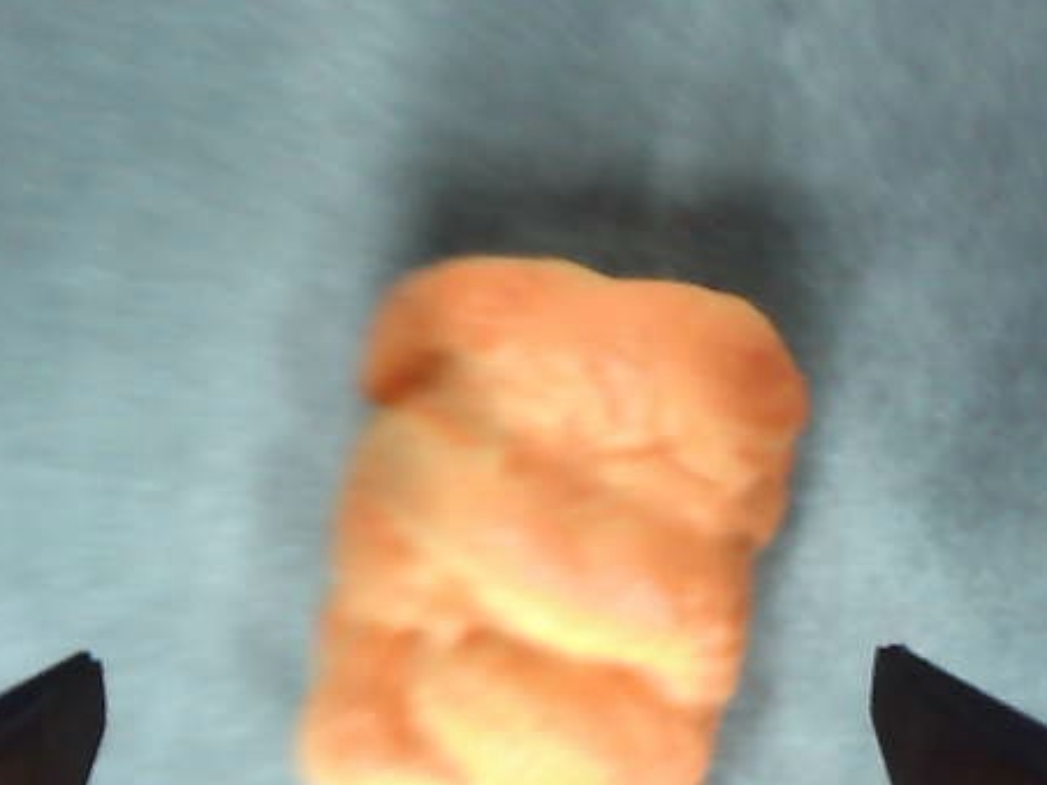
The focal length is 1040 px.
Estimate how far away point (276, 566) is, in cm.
17.4
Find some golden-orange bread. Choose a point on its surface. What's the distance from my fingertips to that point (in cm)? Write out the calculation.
Where the fingertips would meet: at (494, 682), depth: about 12.3 cm
Golden-orange bread: at (564, 503), depth: about 12.2 cm
Forward = object depth - fingertip depth = 12.2 - 12.3 = -0.1 cm
Right of the fingertips: about 0.8 cm
Down from the fingertips: about -2.1 cm
Straight-line distance = sqrt(forward^2 + right^2 + down^2) = sqrt((-0.1)^2 + 0.8^2 + (-2.1)^2) = 2.2 cm
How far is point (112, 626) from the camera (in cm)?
18.2
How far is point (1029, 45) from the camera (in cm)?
14.0
